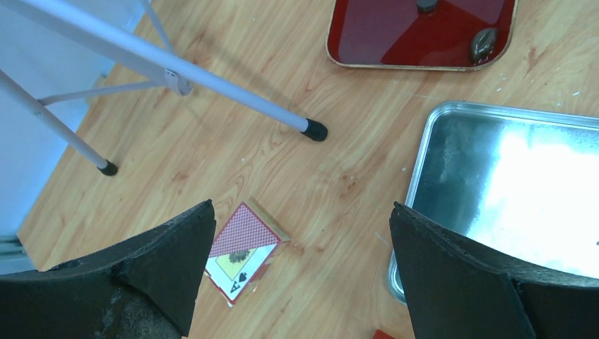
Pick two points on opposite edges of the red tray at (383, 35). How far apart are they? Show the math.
Actual size ≈ 16.9 cm
Edges: (328, 35), (511, 35)
Apparent size = 511 - 328 = 183 px
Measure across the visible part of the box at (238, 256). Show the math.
Actual size ≈ 9.5 cm
Edges: (217, 287), (269, 215)
Apparent size = √((269 - 217)² + (287 - 215)²) = 89 px
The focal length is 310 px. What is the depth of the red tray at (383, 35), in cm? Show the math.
Distance = focal length × actual size / apparent size = 310 × 16.9 / 183 = 28.6 cm
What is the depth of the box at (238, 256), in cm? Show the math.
Distance = focal length × actual size / apparent size = 310 × 9.5 / 89 = 33.1 cm
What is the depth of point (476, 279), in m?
0.076
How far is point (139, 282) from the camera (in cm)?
8.0
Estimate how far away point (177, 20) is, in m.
0.444
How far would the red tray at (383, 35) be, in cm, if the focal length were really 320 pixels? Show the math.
Distance = focal length × actual size / apparent size = 320 × 16.9 / 183 = 29.6 cm
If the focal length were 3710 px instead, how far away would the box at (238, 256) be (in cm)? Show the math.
Distance = focal length × actual size / apparent size = 3710 × 9.5 / 89 = 396.0 cm
